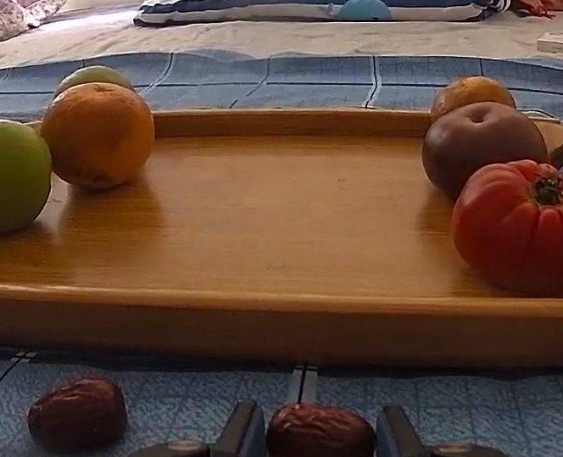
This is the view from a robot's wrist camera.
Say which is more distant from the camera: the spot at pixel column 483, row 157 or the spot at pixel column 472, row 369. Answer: spot at pixel column 483, row 157
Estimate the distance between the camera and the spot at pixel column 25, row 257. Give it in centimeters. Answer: 28.4
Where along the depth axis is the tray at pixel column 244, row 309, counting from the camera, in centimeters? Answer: 20.3
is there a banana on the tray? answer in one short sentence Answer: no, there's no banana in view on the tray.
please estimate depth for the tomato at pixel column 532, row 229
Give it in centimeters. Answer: 21.7
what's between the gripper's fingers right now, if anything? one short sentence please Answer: a wrinkled, dark reddish-brown dried fruit that looks like a date is between the fingers.
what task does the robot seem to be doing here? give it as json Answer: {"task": "pick up a dried date and probably place it on the wooden tray"}
